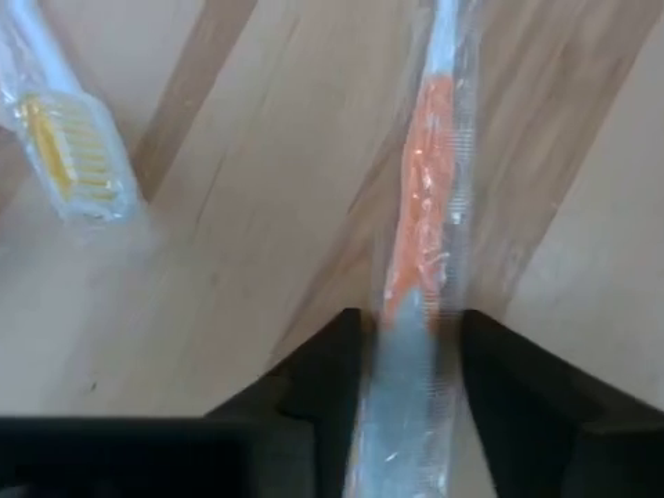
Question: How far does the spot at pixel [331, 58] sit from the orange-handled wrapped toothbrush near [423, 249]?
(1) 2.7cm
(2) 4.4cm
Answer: (2) 4.4cm

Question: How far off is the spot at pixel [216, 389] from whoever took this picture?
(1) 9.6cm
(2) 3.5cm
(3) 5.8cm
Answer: (1) 9.6cm

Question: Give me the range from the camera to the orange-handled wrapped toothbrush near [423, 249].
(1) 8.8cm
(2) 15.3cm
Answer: (1) 8.8cm

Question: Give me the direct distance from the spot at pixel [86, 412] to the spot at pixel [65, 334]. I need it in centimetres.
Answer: 1.7cm.

